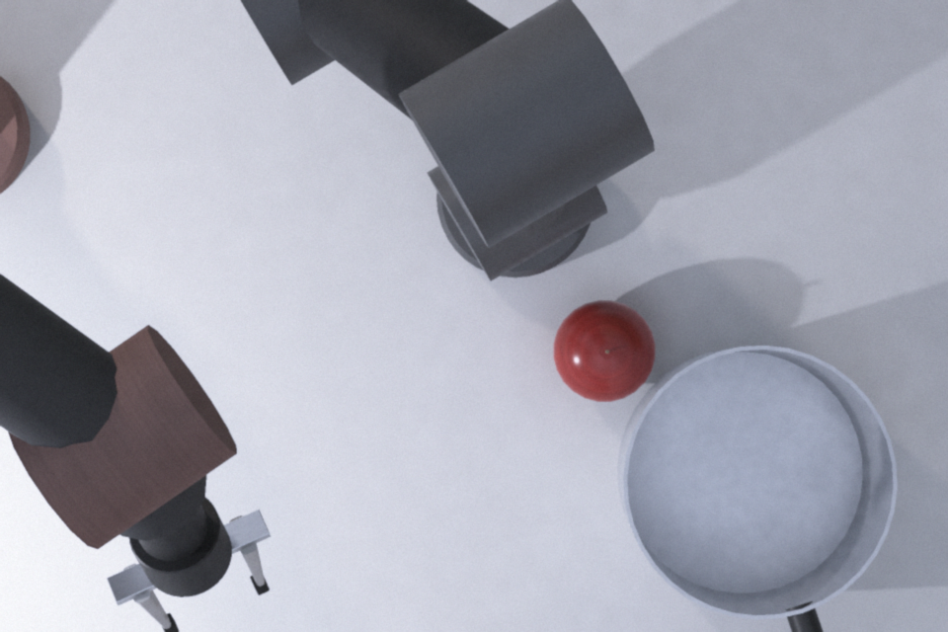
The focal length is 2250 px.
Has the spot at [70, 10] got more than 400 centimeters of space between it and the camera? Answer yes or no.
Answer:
No
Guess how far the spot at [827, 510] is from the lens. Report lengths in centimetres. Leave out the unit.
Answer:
175
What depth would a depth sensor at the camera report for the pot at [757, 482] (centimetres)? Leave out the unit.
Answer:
175
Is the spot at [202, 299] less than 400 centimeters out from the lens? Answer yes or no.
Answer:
Yes
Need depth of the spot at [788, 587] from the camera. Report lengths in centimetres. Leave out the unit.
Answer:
174
